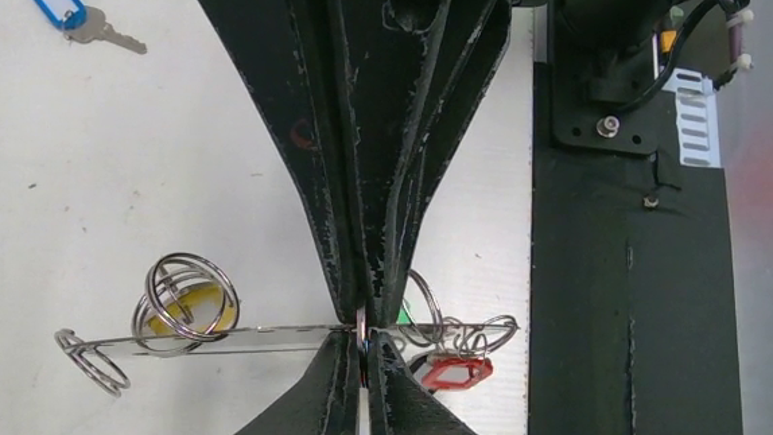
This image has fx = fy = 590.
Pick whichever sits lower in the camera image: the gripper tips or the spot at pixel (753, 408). the spot at pixel (753, 408)
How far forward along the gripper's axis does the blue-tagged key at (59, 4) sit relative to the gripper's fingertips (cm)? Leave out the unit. 28.1
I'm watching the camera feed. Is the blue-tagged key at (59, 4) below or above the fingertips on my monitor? above
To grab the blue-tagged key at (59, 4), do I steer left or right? left
